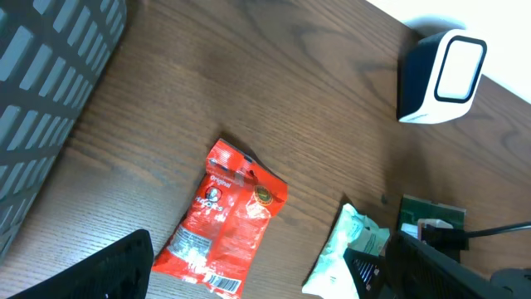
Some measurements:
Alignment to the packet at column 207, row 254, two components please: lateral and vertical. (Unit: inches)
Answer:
Left: 2.6 in, then down: 6.4 in.
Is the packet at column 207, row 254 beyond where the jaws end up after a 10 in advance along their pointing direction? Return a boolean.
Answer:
False
